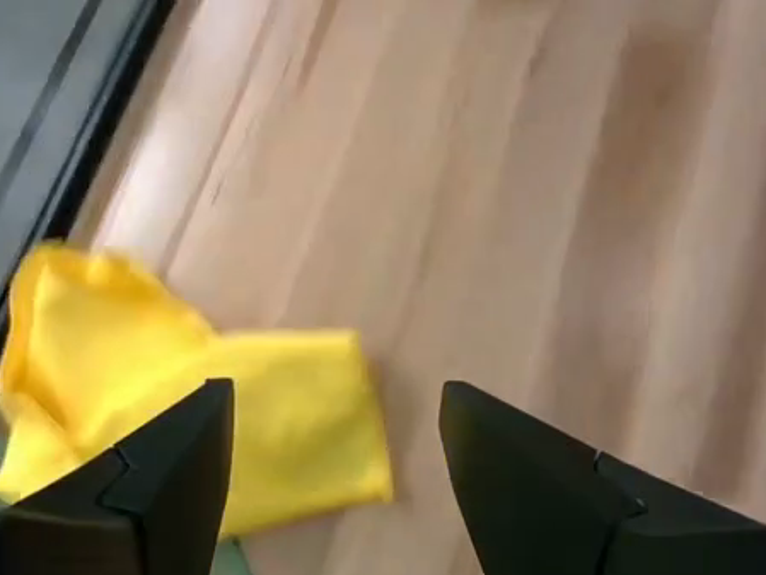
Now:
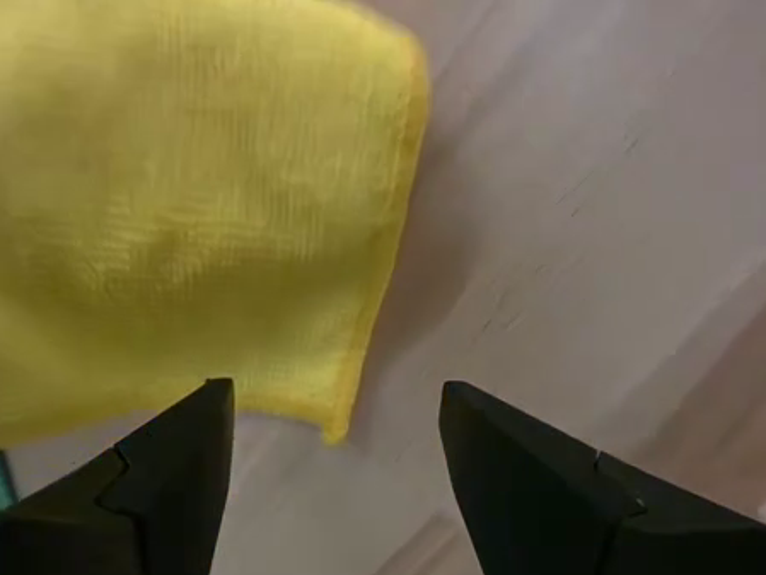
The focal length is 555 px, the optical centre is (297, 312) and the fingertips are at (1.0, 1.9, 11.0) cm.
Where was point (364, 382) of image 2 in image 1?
[393, 467]
